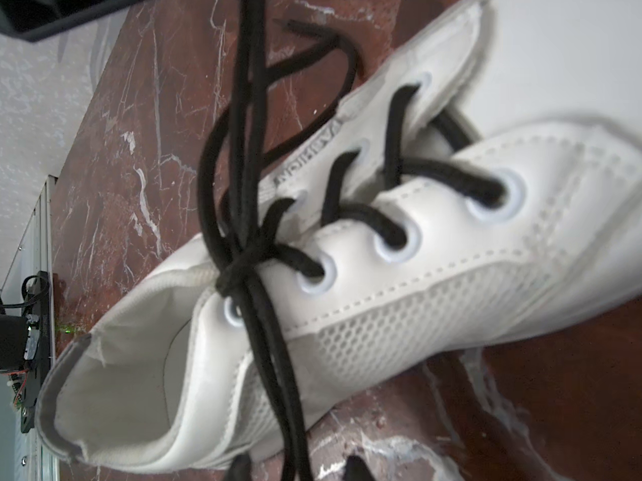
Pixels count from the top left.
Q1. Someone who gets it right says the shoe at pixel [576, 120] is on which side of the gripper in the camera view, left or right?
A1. Right

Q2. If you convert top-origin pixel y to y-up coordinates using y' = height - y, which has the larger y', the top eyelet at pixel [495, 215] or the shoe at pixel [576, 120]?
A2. The shoe

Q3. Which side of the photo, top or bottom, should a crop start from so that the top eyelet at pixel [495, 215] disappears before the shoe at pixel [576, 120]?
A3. Bottom

